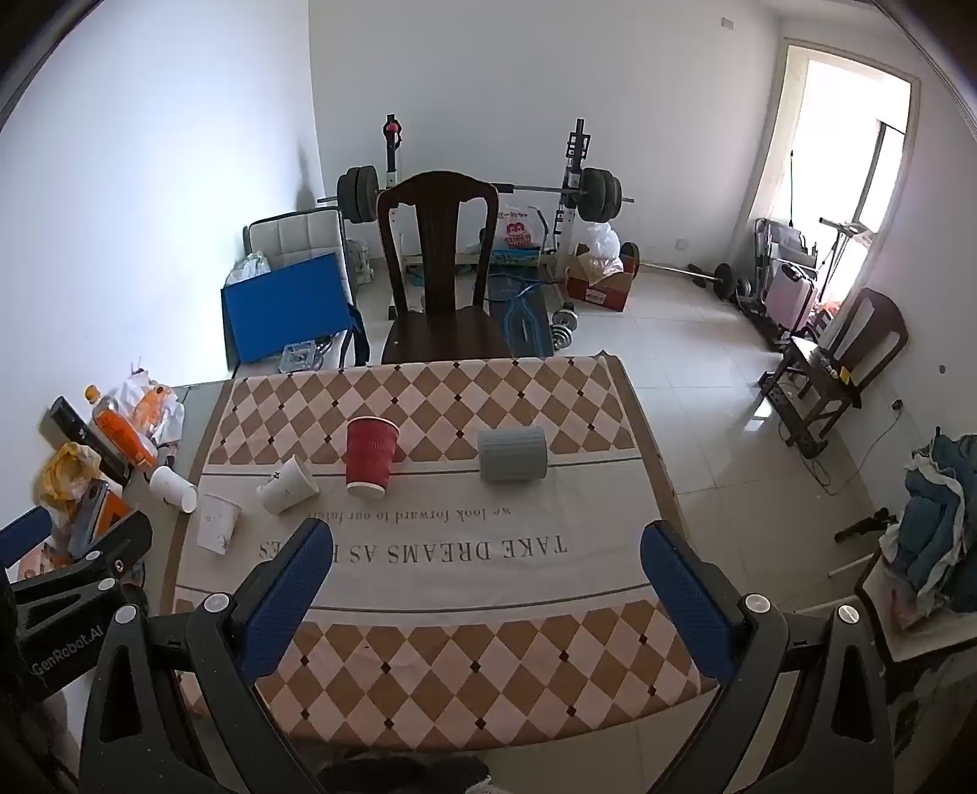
To fit around the grey ribbed cup at pixel (511, 455), the fingers should spread 0.105 metres.
Along the camera's viewing axis, the grey ribbed cup at pixel (511, 455) is 0.561 metres out.
In this image, the depth of the red ribbed paper cup at pixel (371, 455) is roughly 0.560 metres.
